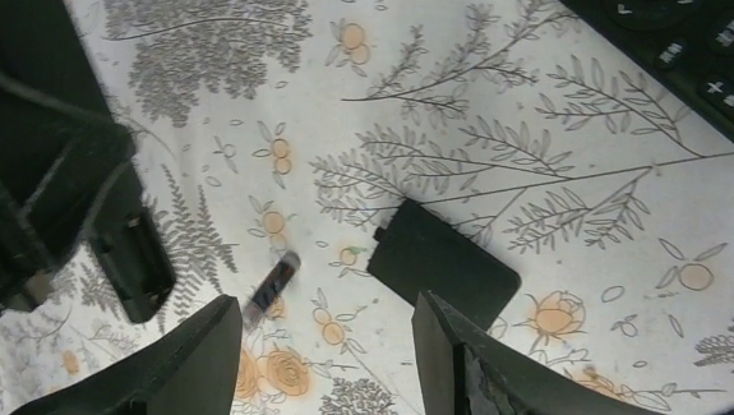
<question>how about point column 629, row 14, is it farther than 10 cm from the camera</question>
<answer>Yep.</answer>
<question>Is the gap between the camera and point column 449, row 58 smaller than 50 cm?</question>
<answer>Yep.</answer>
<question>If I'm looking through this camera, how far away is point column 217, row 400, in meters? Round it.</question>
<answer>0.12 m.</answer>
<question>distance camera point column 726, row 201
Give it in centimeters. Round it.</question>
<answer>18 cm.</answer>
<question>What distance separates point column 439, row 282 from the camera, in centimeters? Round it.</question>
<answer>22 cm.</answer>
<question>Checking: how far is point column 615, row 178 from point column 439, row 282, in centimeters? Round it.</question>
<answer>8 cm.</answer>
